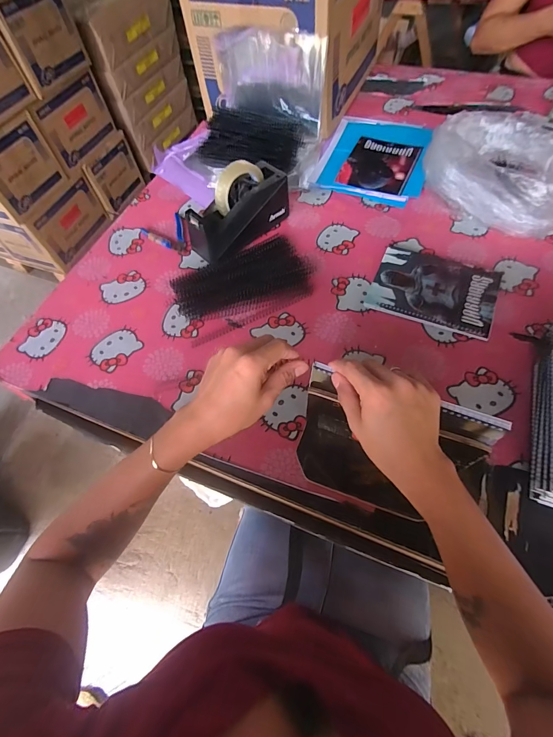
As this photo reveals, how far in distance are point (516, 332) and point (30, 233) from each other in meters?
2.028

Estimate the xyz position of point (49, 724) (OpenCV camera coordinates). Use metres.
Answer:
(-0.125, 0.195, 0.193)

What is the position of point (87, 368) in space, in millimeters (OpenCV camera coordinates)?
(-317, 0, 593)

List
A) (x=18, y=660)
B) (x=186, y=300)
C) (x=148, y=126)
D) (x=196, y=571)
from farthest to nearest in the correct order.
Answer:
1. (x=148, y=126)
2. (x=196, y=571)
3. (x=186, y=300)
4. (x=18, y=660)

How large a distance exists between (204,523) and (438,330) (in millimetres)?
1120

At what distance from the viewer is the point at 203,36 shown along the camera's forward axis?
2.667ft

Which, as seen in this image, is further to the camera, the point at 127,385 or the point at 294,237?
the point at 294,237

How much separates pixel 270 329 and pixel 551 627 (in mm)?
484

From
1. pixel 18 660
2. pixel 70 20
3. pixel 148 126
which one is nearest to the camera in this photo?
pixel 18 660

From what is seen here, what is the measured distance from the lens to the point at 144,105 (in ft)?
7.014

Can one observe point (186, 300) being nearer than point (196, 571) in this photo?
Yes

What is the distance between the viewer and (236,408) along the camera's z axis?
0.342 m

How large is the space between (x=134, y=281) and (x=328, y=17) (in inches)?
25.36

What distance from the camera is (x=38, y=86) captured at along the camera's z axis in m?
1.555

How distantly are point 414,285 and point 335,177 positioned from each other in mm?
343

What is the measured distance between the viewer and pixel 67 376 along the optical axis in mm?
591

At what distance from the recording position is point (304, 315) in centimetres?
61.6

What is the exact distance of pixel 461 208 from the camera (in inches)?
26.83

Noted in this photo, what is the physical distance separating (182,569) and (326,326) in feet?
3.659

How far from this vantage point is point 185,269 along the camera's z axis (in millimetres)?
698

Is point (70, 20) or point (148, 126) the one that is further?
point (148, 126)

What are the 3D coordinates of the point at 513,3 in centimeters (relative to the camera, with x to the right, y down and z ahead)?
(65.4, -100.7, 97.4)

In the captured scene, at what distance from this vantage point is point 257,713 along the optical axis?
0.220 meters
